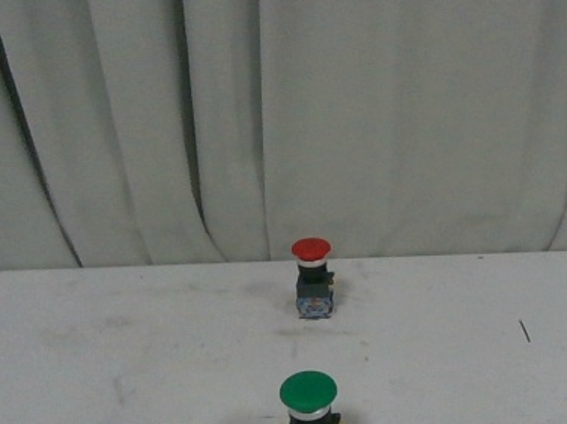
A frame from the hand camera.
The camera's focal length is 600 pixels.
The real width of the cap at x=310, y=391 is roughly 33mm.
